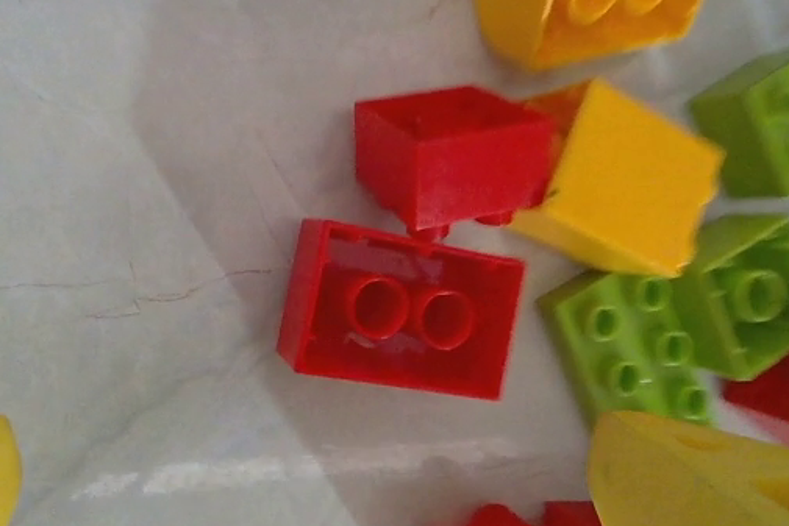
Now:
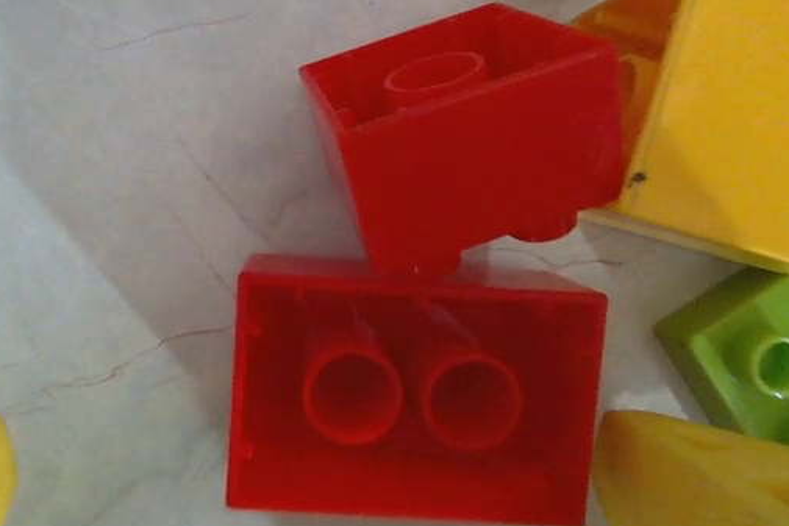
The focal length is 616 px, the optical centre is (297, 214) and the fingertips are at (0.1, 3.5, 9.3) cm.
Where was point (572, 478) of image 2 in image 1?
[496, 369]
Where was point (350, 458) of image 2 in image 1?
[363, 354]
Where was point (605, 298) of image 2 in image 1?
[524, 265]
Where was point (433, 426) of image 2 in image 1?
[422, 332]
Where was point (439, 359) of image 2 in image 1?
[430, 290]
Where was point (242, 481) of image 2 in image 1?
[307, 355]
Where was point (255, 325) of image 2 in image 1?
[327, 255]
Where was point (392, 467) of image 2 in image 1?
[389, 361]
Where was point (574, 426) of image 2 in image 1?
[499, 339]
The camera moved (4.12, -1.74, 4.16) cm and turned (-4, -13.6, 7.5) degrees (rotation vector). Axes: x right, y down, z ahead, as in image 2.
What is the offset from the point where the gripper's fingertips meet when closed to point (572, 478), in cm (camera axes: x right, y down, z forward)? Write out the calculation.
Same point in image 1: (496, 369)
Lens distortion: small
With the camera's turn undone = (496, 369) rotated by (4, 13.6, -7.5) degrees = (688, 299)
Shift in y = 299 - 478 = -179 px
Pixels from centre = 299 - 214 = 85 px
Depth = (focal length * move down - pixels from centre * move ahead) / shift = (616 * (-1.74) - 85 * 4.16) / (-179) = (-1071.84 - 353.6) / (-179) = -1425.44 / (-179) = 8.0 cm
Right of the camera = (x - centre x) * depth / focal length = (572 - 297) * 8.0 / 616 = 3.6 cm
Down from the camera = (y - centre y) * depth / focal length = (478 - 214) * 8.0 / 616 = 3.4 cm
From the fingertips = (right, down, depth) - fingertips = (3.6, 3.4, 8.0) - (0.1, 3.5, 9.3) = (3.5, -0.1, -1.3) cm
Is that point where the fingertips would close? maybe
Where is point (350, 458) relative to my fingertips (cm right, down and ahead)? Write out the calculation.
Same point in image 1: (363, 354)
Lens distortion: small
With the camera's turn undone = (363, 354) rotated by (4, 13.6, -7.5) degrees = (532, 296)
Shift in x = 532 - 350 = 182 px
Pixels from centre = 532 - 297 = 235 px
Depth = (focal length * move right - pixels from centre * move ahead) / shift = (616 * 4.12 - 235 * 4.16) / 182 = (2537.92 - 977.6) / 182 = 1560.32 / 182 = 8.6 cm
Right of the camera = (x - centre x) * depth / focal length = (350 - 297) * 8.6 / 616 = 0.7 cm
Down from the camera = (y - centre y) * depth / focal length = (458 - 214) * 8.6 / 616 = 3.4 cm
From the fingertips = (right, down, depth) - fingertips = (0.7, 3.4, 8.6) - (0.1, 3.5, 9.3) = (0.6, -0.1, -0.7) cm
Is that point where the fingertips would close? yes
